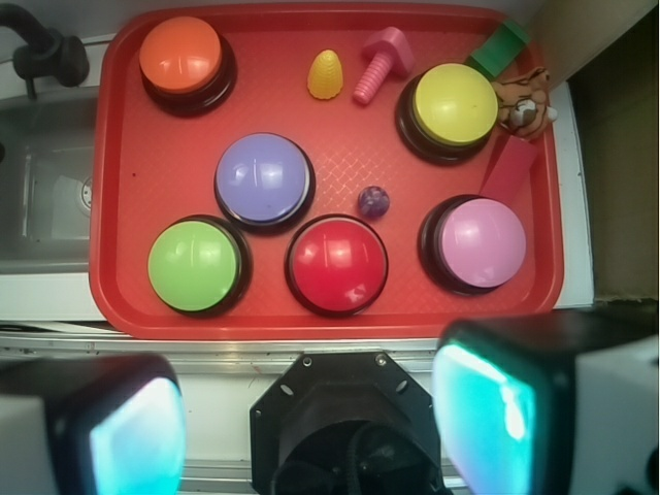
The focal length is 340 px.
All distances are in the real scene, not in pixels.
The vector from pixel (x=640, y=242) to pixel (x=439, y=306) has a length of 18.1 cm.
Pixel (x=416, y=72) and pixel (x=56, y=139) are 34.2 cm apart.
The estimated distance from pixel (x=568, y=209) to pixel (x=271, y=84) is 30.0 cm.
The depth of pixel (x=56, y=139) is 30.1 cm.
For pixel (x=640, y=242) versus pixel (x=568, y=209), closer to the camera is pixel (x=640, y=242).
